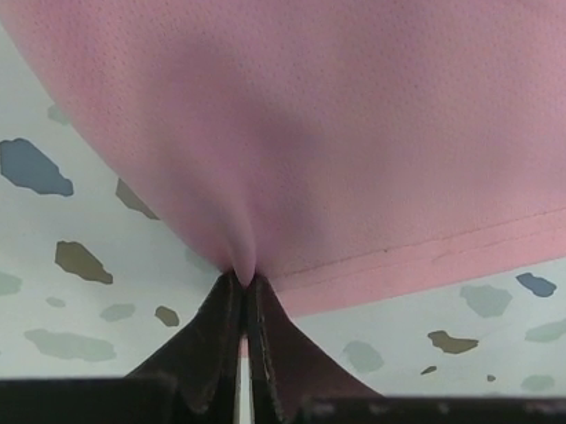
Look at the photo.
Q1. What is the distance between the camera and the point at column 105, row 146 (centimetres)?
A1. Approximately 11.5 centimetres

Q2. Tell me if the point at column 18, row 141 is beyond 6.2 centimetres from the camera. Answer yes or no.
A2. Yes

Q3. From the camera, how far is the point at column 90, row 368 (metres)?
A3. Approximately 0.175 metres

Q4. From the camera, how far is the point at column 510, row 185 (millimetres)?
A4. Approximately 135 millimetres

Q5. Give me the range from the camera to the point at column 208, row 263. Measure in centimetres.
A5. Approximately 14.5 centimetres

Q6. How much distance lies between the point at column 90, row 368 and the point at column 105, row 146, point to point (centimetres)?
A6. Approximately 9.2 centimetres

